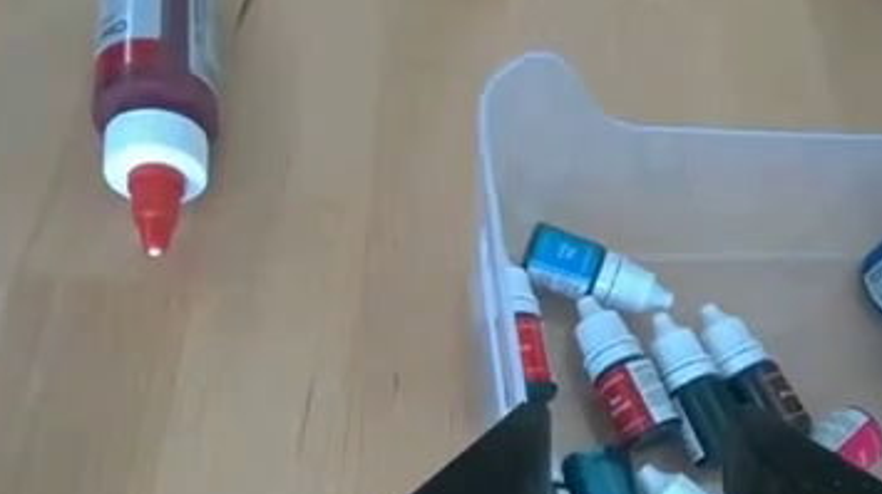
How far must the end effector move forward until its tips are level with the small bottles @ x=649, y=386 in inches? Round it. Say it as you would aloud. Five inches
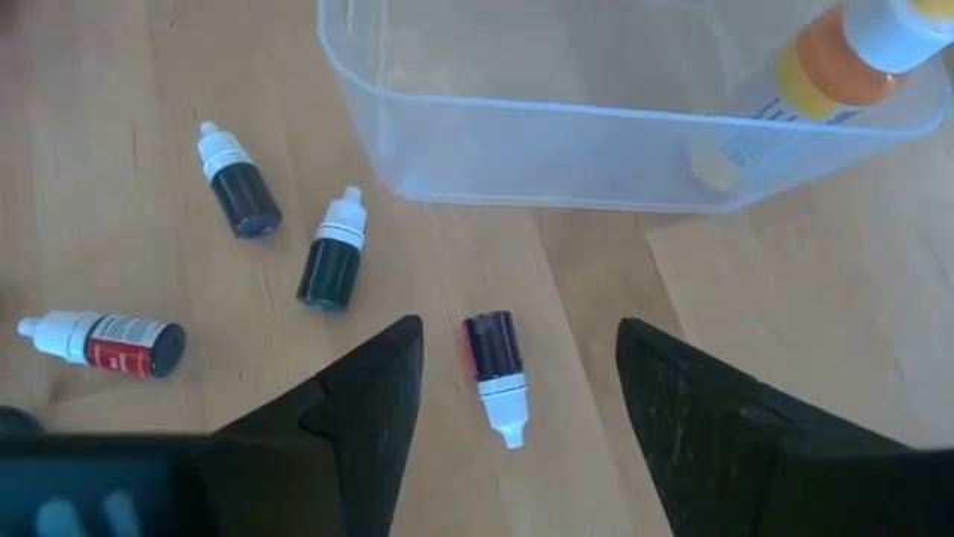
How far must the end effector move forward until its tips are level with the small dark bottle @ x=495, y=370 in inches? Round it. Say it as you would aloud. Two inches
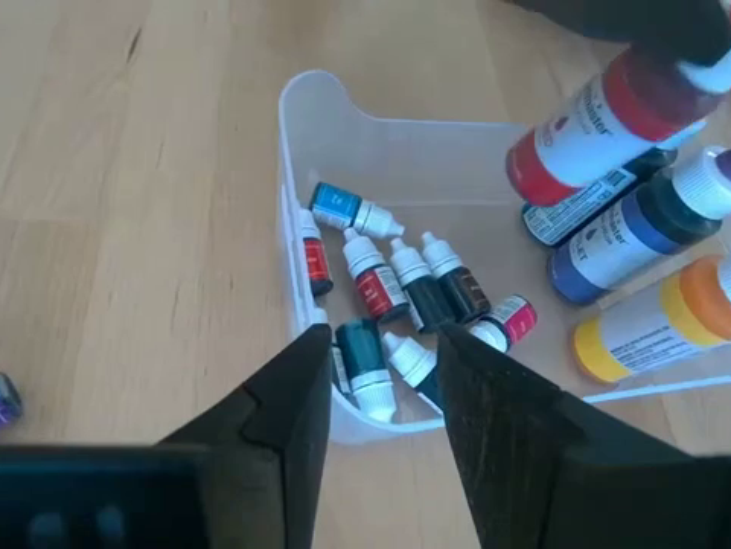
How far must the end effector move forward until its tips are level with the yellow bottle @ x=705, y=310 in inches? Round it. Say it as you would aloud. Three inches
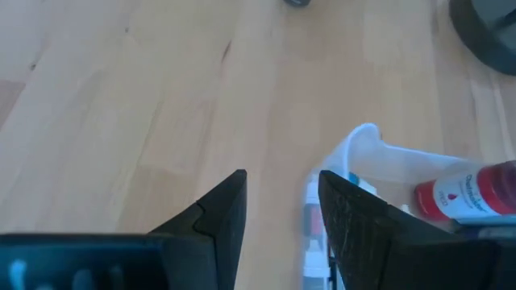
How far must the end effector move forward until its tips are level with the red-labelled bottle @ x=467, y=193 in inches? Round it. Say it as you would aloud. Three inches
